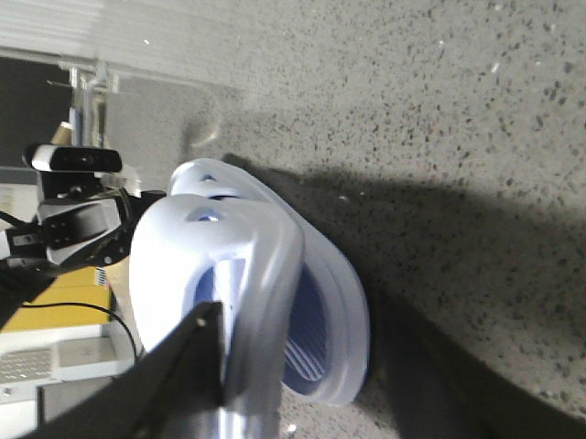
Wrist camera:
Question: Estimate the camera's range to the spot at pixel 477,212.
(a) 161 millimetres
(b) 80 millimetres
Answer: a

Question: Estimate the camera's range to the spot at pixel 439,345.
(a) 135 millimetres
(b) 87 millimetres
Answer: b

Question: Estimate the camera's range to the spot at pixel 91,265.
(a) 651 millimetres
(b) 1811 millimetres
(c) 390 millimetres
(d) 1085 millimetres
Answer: c

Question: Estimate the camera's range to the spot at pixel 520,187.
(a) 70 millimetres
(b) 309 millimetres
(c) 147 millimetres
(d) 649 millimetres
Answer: c

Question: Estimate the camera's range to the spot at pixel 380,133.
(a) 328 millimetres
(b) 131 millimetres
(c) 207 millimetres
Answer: c

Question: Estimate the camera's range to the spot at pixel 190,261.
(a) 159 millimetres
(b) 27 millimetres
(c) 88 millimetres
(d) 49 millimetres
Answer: a

